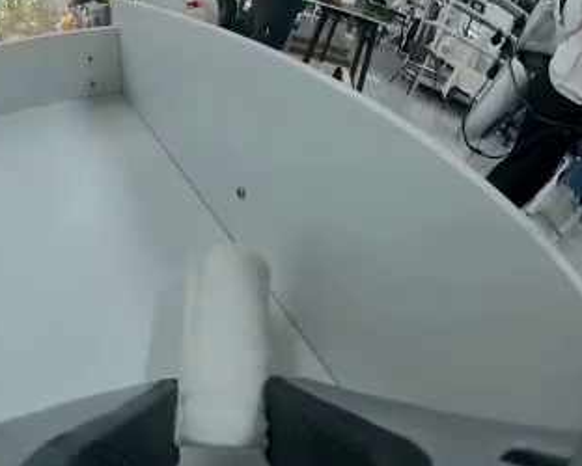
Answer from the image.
* **estimated depth of the surface at 400,224:** 92 millimeters
* **foreground pick, the surface at 116,129 vs the surface at 347,437:** the surface at 347,437
* **dist the surface at 424,13 to the surface at 418,241:** 5396 millimeters
* **range to the surface at 418,241:** 89 millimeters
